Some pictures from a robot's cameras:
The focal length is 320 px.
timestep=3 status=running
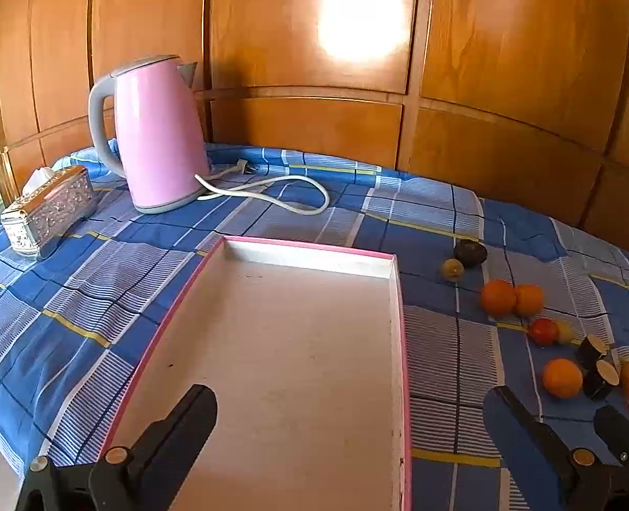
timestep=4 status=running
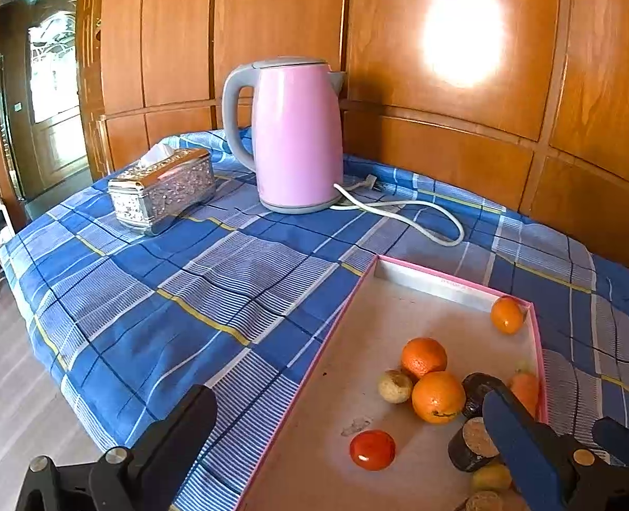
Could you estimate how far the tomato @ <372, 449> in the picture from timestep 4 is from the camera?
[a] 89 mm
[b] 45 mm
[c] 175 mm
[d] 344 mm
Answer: c
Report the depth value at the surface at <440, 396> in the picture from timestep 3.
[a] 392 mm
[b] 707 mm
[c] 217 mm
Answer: c
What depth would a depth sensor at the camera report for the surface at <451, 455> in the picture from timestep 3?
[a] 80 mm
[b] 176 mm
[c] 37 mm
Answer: b
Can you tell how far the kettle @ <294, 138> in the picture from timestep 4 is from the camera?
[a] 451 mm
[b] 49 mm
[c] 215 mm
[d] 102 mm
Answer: a
